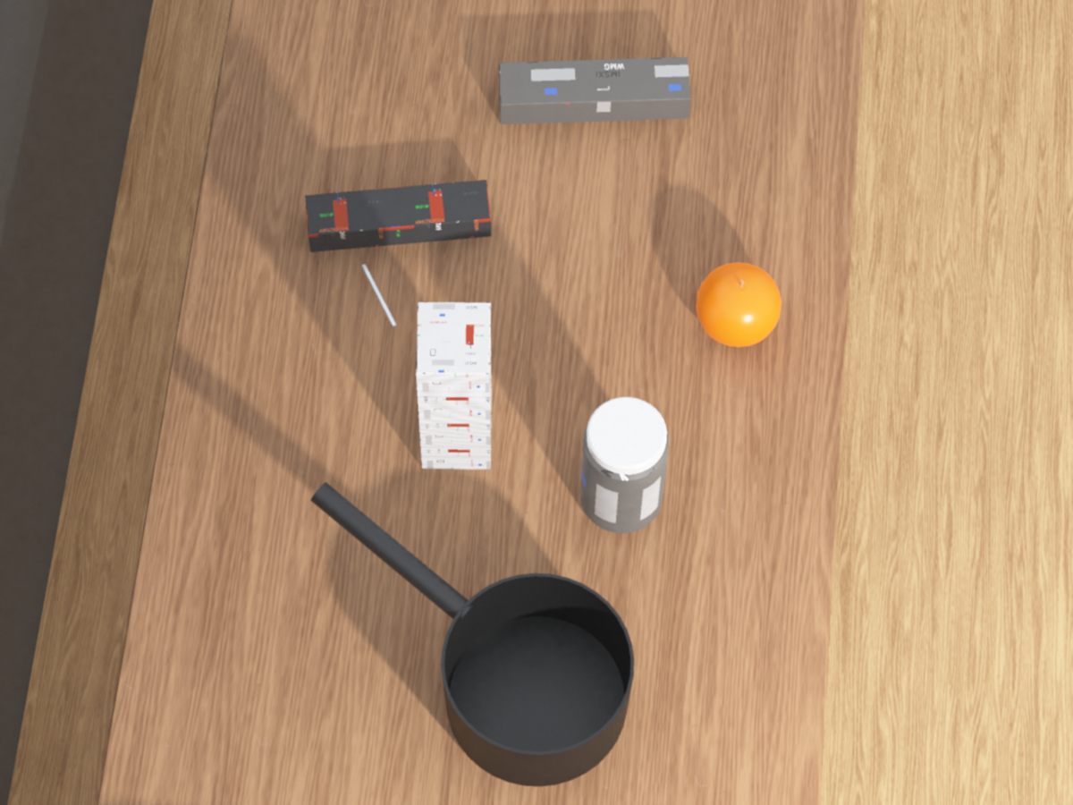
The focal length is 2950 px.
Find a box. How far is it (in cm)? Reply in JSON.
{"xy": [594, 90], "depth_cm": 291.2}
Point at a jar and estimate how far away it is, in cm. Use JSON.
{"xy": [623, 465], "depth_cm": 261.9}
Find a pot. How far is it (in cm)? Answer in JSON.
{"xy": [519, 663], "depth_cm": 268.7}
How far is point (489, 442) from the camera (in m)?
2.720
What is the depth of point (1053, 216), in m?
3.686
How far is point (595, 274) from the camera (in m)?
2.866
